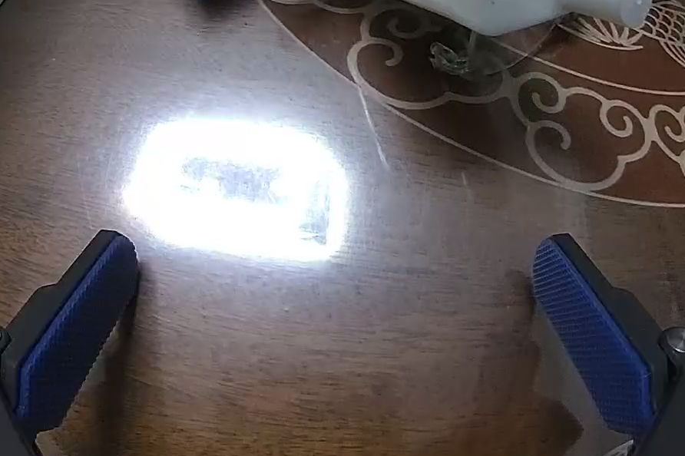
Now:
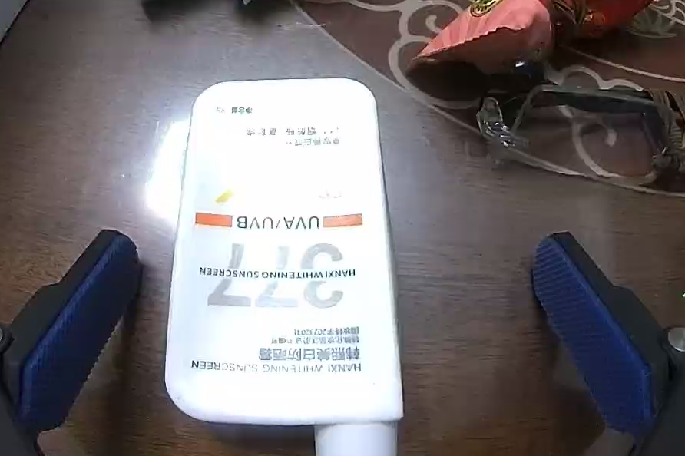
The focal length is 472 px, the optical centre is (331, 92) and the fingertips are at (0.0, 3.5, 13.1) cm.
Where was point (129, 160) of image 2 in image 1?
[93, 144]
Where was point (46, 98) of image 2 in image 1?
[20, 83]
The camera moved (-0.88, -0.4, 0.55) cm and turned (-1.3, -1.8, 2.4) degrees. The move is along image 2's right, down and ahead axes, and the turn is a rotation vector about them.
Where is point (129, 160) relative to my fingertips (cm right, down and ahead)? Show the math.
Same point in image 1: (93, 144)
Lens distortion: significant, but it mostly cancels in the depth
Without the rotation = (93, 144) rotated by (1.3, 1.8, -2.4) degrees = (114, 142)
Disparity in y = 142 − 160 = -18 px
Pixels from centre = 142 − 92 = 50 px
Depth = (focal length × move down − pixels from centre × move ahead) ÷ disparity = (472 × (-0.4) − 50 × 0.55) ÷ (-18) = (-188.8 − 27.5) ÷ (-18) = -216.3 ÷ (-18) = 12.0 cm
Right of the camera ≈ -5.5 cm
Down from the camera ≈ 1.9 cm
Offset = (right, down, depth) − fingertips = (-5.5, 1.9, 12.0) − (0.0, 3.5, 13.1) = (-5.5, -1.6, -1.1) cm
Between the fingers? no
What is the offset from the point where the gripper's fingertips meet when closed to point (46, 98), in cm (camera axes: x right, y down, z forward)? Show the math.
Same point in image 1: (20, 83)
Lens distortion: significant, but it mostly cancels in the depth
Without the rotation = (20, 83) rotated by (1.3, 1.8, -2.4) degrees = (40, 85)
Disparity in y = 85 − 98 = -13 px
Pixels from centre = 85 − 92 = -7 px
Depth = (focal length × move down − pixels from centre × move ahead) ÷ disparity = (472 × (-0.4) − (-7) × 0.55) ÷ (-13) = (-188.8 − (-3.85)) ÷ (-13) = -184.95 ÷ (-13) = 14.2 cm
Right of the camera ≈ -9.9 cm
Down from the camera ≈ 0.2 cm
Offset = (right, down, depth) − fingertips = (-9.9, 0.2, 14.2) − (0.0, 3.5, 13.1) = (-9.9, -3.3, 1.1) cm
Between the fingers? no
